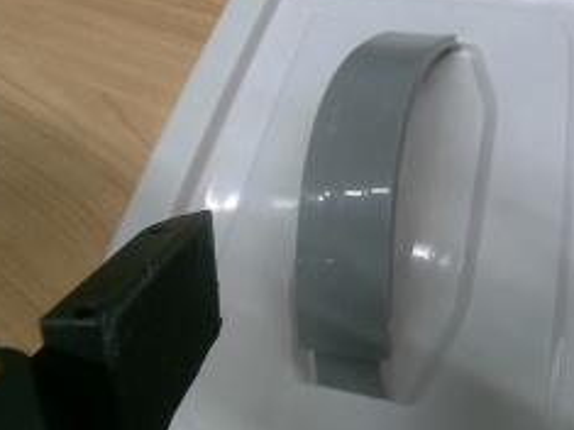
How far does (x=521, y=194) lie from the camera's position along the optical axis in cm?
16.3

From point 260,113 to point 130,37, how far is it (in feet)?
0.248

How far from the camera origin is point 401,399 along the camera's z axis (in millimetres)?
144

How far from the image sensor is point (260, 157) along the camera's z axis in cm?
19.3

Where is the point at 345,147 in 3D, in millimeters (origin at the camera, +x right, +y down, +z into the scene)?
(15, -16, 129)

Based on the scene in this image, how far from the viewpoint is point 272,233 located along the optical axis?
17.7 cm

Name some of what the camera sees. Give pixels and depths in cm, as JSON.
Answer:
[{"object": "white lid", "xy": [435, 230], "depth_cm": 16.4}, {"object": "grey handle", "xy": [387, 230], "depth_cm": 12.1}]

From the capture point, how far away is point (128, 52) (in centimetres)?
23.2

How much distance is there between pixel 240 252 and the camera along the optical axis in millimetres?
176

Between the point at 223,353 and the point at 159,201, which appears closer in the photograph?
the point at 223,353

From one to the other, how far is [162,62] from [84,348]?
0.580 feet

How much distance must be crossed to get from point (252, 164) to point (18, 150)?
0.307ft

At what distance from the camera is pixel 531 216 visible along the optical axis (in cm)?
15.9

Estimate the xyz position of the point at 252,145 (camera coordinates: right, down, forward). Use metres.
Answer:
(-0.012, -0.025, 0.195)

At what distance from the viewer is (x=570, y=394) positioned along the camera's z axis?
0.134m

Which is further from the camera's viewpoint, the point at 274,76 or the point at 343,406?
the point at 274,76

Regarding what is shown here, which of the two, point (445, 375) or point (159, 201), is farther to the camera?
point (159, 201)

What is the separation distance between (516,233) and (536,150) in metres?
0.031
